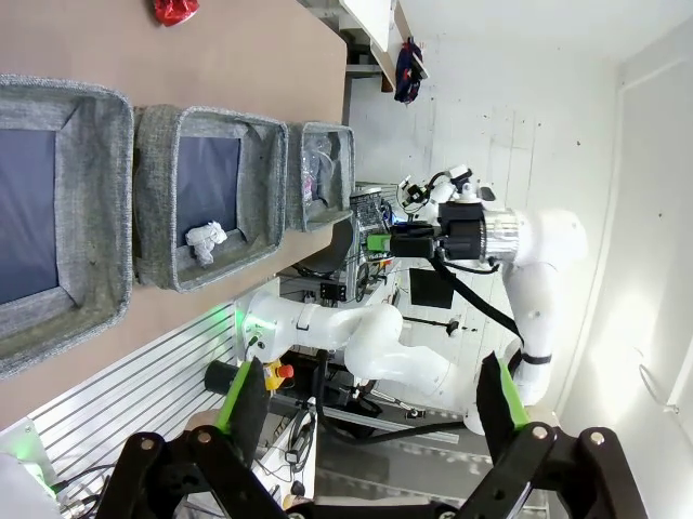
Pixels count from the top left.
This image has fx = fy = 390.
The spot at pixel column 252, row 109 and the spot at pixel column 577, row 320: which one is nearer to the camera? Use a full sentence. The nearer to the camera, of the spot at pixel column 252, row 109 and the spot at pixel column 577, row 320, is the spot at pixel column 252, row 109.
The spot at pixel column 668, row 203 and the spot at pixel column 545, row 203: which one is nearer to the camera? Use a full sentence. The nearer to the camera, of the spot at pixel column 668, row 203 and the spot at pixel column 545, row 203, is the spot at pixel column 668, row 203.
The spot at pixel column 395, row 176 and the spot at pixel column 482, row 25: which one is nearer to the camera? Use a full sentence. The nearer to the camera, of the spot at pixel column 395, row 176 and the spot at pixel column 482, row 25, is the spot at pixel column 482, row 25.
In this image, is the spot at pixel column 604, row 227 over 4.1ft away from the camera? yes
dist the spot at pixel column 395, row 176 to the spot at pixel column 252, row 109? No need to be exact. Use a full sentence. The spot at pixel column 395, row 176 and the spot at pixel column 252, row 109 are 10ft apart.
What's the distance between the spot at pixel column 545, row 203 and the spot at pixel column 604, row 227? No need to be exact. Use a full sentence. The distance of the spot at pixel column 545, row 203 from the spot at pixel column 604, row 227 is about 2ft.
